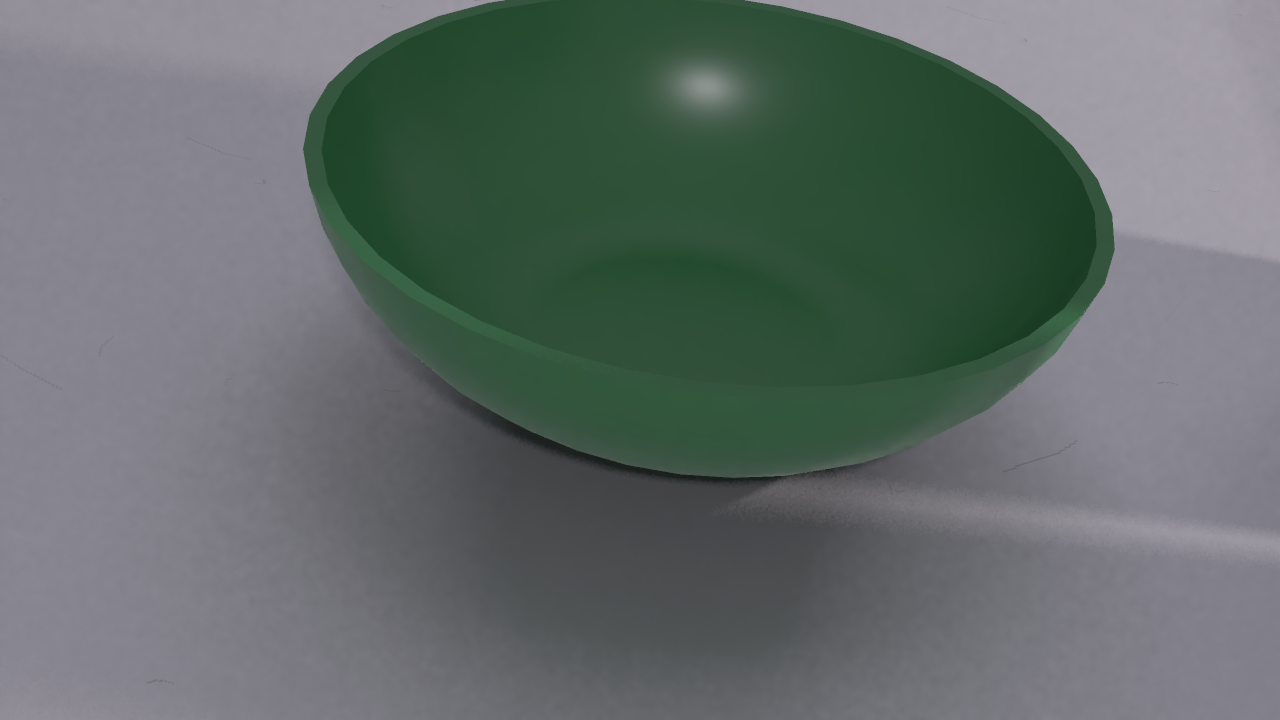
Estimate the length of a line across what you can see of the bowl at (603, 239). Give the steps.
Actual size ≈ 13.0 cm
Opposite edges: (328, 239), (1113, 239)
Size in pixels = 1113 − 328 = 785 px
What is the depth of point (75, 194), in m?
0.418
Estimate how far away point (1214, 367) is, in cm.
41.2
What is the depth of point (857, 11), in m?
0.526
